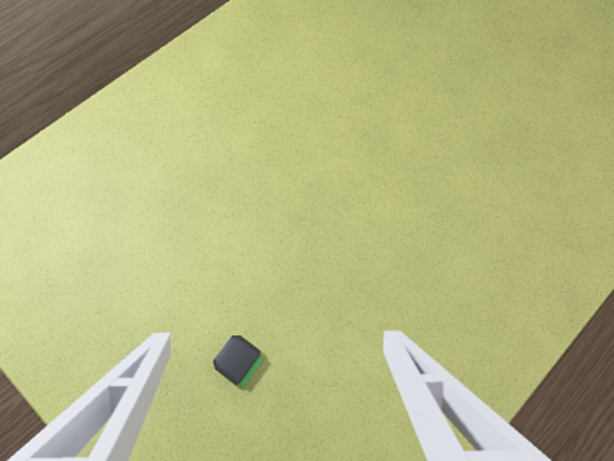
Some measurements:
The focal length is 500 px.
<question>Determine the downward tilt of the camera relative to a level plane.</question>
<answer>71°</answer>
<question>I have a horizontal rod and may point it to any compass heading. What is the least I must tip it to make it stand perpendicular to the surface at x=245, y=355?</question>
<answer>89°</answer>
